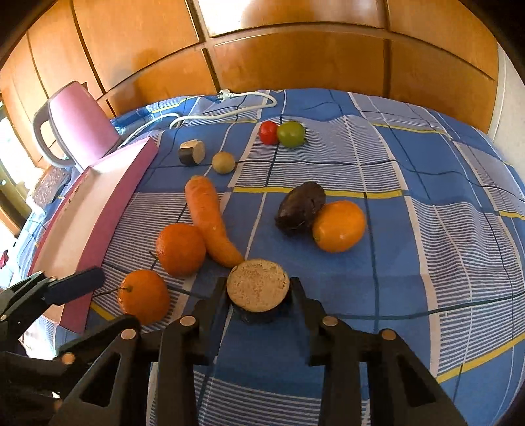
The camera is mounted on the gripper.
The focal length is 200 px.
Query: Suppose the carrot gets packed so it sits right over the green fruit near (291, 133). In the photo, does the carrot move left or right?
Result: right
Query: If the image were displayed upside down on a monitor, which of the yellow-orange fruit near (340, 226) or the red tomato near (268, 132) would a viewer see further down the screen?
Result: the red tomato
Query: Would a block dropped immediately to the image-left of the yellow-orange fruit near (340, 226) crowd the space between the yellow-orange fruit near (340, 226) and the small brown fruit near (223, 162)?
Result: yes
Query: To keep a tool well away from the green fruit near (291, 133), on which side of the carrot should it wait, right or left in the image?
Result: left
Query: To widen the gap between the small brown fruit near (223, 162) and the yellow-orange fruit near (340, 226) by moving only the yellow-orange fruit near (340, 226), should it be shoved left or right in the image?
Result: right
